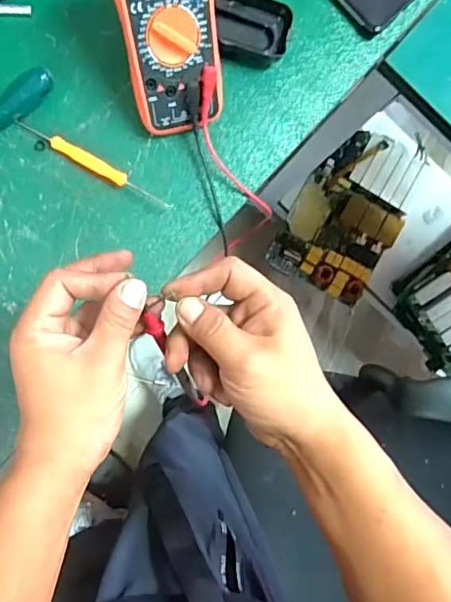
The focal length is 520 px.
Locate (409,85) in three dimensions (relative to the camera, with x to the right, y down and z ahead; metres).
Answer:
(0.187, -0.220, 0.562)

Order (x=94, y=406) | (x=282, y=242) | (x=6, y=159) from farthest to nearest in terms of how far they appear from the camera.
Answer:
(x=282, y=242) → (x=6, y=159) → (x=94, y=406)

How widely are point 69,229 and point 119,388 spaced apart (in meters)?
0.245

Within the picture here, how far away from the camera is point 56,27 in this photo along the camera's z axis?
498mm

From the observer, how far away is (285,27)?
51.3 cm

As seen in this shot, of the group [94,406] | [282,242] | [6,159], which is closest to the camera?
[94,406]

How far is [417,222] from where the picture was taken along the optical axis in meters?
1.203

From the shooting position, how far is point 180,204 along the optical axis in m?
0.503

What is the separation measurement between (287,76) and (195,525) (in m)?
0.454

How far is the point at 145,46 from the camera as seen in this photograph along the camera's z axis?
0.442m

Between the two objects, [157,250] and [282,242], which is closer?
[157,250]

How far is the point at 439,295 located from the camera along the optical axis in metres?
1.028

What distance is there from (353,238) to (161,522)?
2.612ft

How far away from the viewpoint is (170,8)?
1.419ft

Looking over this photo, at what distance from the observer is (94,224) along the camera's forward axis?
1.615ft

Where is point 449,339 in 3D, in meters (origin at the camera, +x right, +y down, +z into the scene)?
(0.427, 0.076, 1.024)

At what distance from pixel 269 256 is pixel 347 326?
355 millimetres

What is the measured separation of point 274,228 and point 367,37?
23.04 inches

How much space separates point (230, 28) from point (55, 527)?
1.517 feet

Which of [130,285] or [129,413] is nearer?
[130,285]

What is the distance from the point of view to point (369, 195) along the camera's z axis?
3.798 ft

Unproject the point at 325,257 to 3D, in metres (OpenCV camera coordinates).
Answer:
(0.210, -0.090, 1.127)
